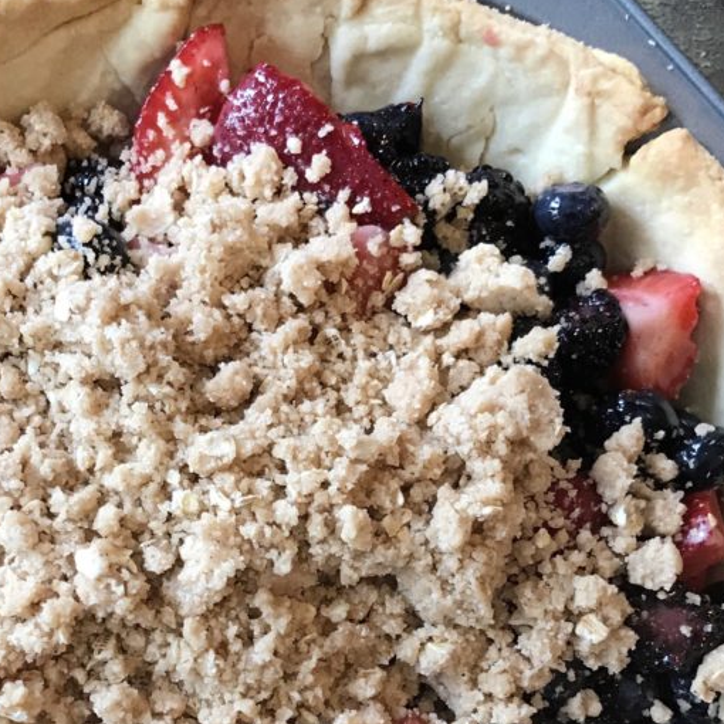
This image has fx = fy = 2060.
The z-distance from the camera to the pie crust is 16.8 in.
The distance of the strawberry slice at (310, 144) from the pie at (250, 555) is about 3.3 in.
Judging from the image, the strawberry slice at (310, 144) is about 1.7 in long.
